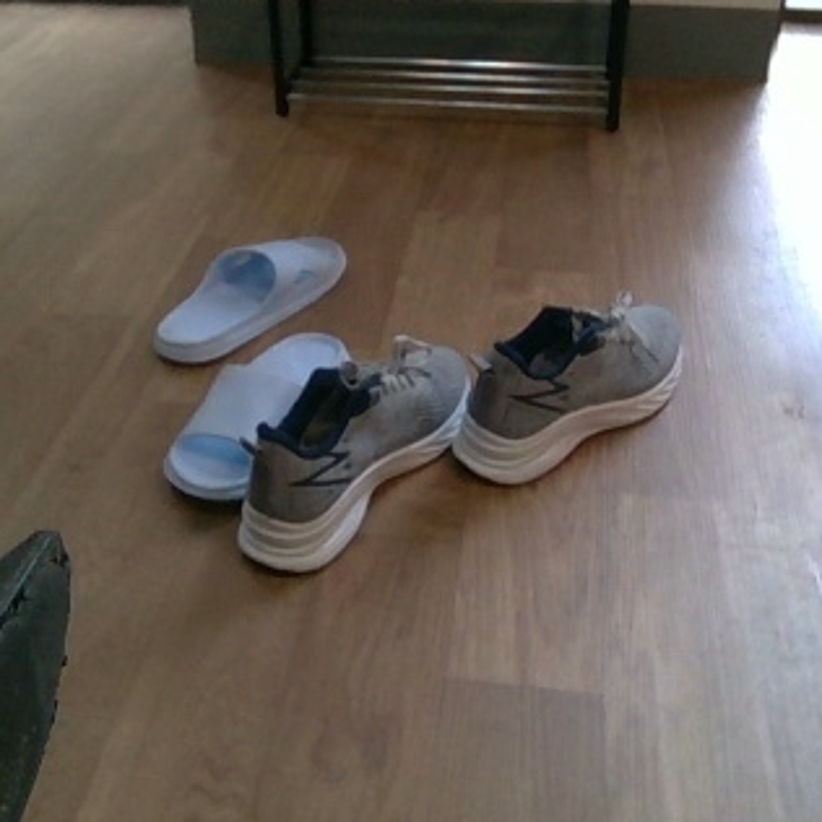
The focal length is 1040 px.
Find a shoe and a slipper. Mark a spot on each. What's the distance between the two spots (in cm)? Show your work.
Shoe: at (578, 375), depth: about 86.4 cm
Slipper: at (253, 284), depth: about 107.0 cm
Gap in the image plane: about 31.4 cm
Depth gap = 107.0 - 86.4 = 20.6 cm
Distance = sqrt(gap in the image plane^2 + depth gap^2) = sqrt(31.4^2 + 20.6^2) = 37.6 cm
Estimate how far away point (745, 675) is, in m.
0.696
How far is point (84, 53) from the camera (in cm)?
182.0
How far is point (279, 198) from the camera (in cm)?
133.1
